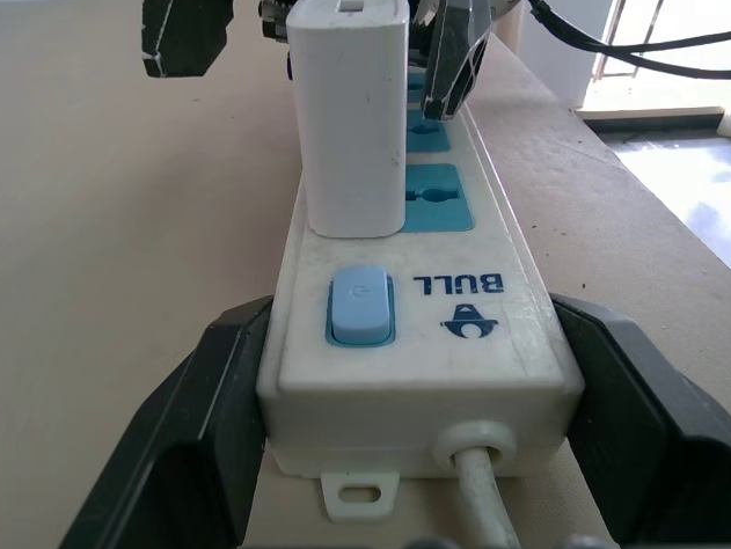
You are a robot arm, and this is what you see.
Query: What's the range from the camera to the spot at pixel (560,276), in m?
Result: About 0.140 metres.
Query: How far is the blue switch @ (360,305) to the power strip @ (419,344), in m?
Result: About 0.013 metres.
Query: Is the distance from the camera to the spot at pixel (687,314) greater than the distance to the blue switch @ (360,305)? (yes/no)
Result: Yes.
